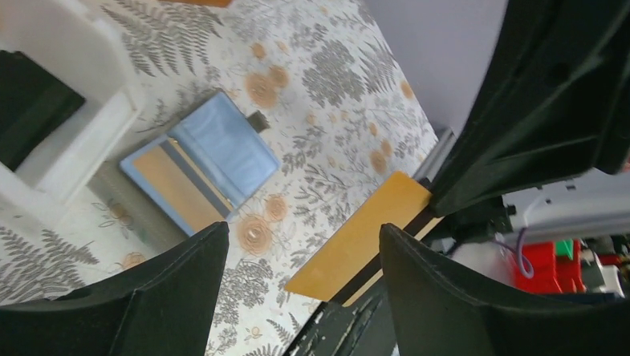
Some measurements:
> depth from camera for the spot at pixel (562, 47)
5.3 inches.
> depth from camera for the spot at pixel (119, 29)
12.2 inches.
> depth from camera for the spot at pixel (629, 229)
21.2 inches.
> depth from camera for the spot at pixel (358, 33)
24.0 inches.
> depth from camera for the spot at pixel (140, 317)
2.8 inches.
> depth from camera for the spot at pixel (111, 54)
9.1 inches.
